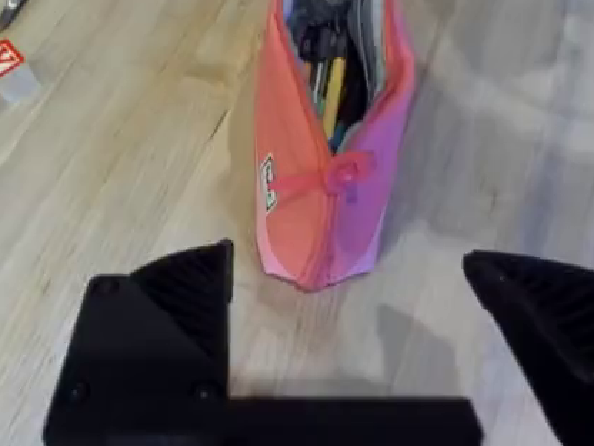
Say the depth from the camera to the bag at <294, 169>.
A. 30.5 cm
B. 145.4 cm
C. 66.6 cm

A

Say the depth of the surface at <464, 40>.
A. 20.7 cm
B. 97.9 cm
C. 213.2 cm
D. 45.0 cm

D

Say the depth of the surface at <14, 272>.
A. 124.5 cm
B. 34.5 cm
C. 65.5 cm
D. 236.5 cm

B

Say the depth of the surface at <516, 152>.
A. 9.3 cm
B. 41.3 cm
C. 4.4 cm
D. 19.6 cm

B

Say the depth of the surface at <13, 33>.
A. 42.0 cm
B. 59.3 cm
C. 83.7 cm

A

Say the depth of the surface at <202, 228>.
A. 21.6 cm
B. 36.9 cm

B

